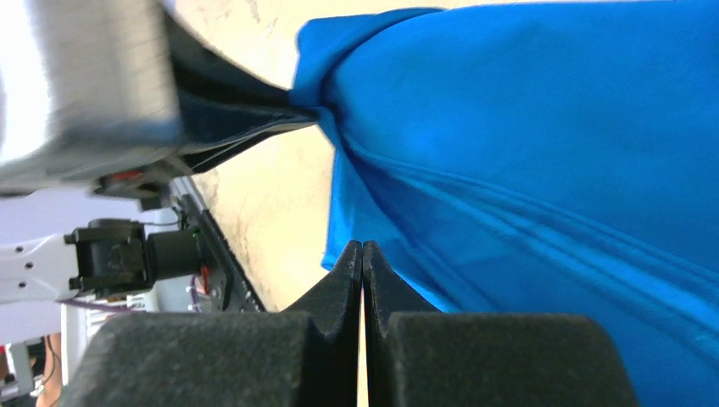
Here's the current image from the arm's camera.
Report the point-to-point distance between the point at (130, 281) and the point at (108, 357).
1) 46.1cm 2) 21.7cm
1
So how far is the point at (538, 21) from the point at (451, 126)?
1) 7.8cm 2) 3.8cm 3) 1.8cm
2
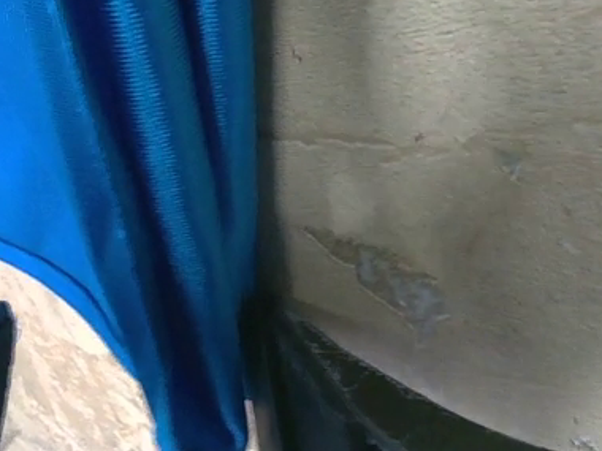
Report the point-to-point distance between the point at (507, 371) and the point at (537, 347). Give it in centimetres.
0.9cm.
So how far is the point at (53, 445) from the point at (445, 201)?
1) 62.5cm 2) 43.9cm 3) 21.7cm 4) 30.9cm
3
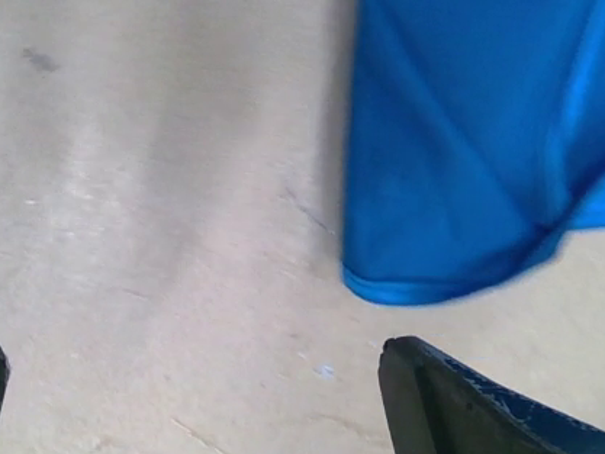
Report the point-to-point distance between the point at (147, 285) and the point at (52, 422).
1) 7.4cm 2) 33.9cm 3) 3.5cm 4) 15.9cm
1
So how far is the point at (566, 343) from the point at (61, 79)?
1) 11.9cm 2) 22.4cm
2
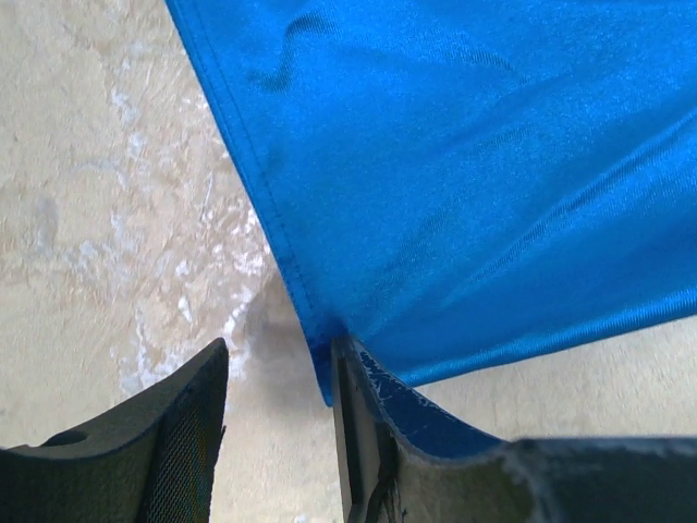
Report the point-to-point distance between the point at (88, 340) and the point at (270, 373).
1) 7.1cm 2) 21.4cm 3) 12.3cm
1
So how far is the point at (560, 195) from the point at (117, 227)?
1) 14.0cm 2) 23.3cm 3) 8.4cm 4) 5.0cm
1
